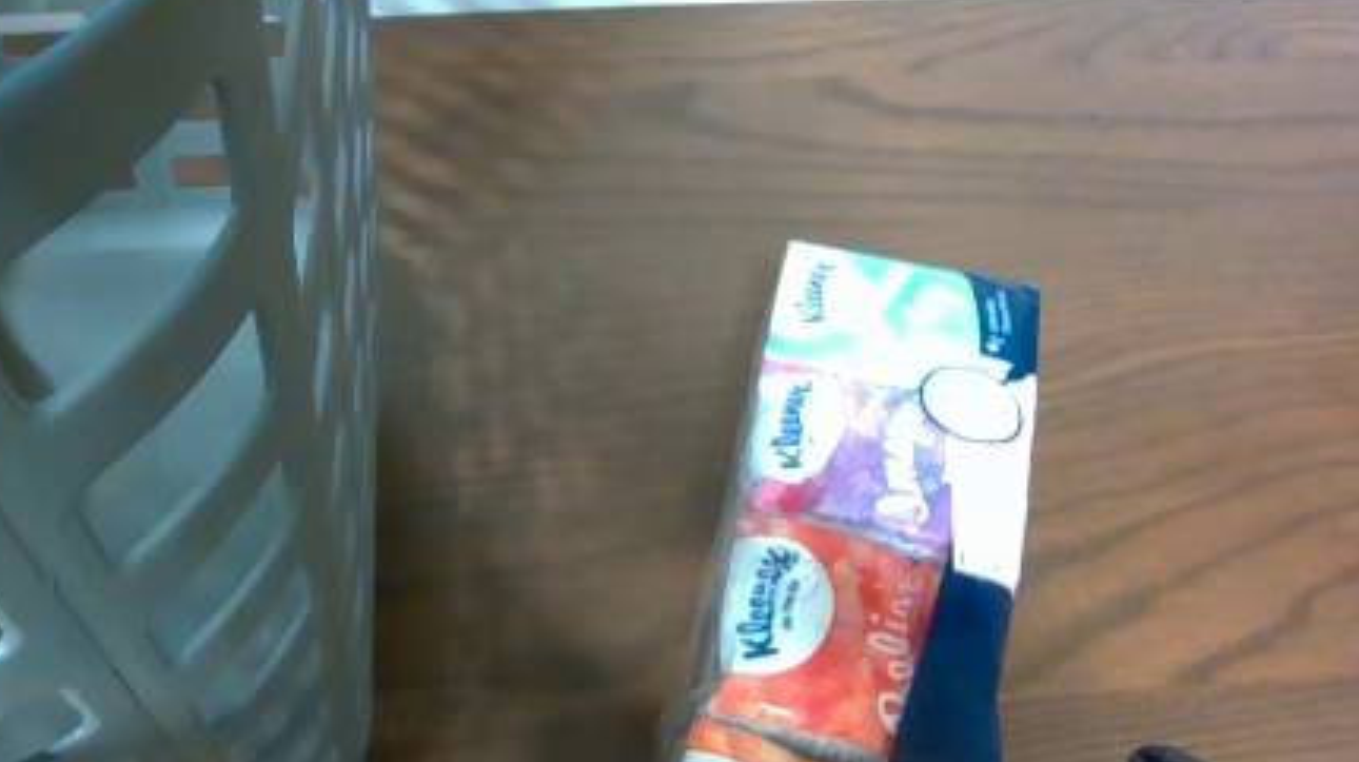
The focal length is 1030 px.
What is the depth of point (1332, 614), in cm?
29.0
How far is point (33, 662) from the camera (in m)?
0.087
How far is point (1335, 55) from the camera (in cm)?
46.0
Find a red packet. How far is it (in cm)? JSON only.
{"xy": [823, 596], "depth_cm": 22.4}
